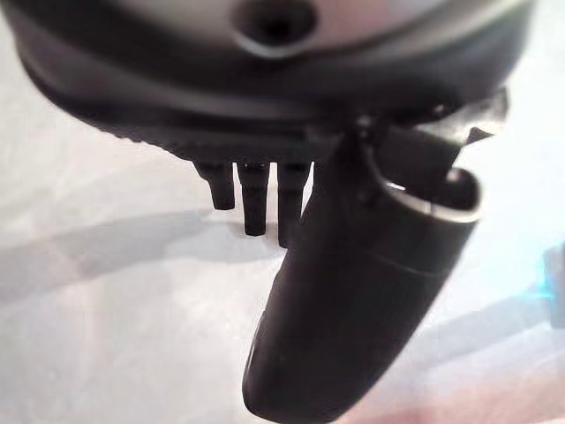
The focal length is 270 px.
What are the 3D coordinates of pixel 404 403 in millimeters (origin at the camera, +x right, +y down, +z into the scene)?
(92, 139, 203)

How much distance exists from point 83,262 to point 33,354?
0.330ft

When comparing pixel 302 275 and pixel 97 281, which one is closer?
pixel 302 275

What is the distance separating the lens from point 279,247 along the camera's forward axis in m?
0.206

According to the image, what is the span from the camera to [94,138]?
21.3cm

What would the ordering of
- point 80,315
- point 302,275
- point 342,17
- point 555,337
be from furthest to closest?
point 80,315
point 555,337
point 302,275
point 342,17

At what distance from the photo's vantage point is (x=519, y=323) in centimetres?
19.5

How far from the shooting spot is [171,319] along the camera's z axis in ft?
0.713

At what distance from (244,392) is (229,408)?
0.485 ft

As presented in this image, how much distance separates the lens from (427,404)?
20.2cm

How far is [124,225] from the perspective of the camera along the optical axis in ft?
0.709

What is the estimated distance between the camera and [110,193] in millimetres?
215

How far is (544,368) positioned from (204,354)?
0.857ft

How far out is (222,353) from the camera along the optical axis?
0.215m

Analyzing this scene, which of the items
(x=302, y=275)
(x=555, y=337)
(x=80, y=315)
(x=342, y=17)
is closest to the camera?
(x=342, y=17)

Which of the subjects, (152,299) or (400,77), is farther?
(152,299)

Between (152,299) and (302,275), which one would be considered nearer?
(302,275)

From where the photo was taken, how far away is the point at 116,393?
0.739 ft

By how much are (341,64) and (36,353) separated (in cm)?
32.7

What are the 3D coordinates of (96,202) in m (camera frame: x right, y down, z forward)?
(-0.155, -0.016, 0.217)

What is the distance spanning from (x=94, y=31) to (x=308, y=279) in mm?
60

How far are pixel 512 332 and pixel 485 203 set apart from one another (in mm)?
98

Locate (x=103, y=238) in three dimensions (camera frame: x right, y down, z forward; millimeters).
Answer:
(-149, 13, 218)
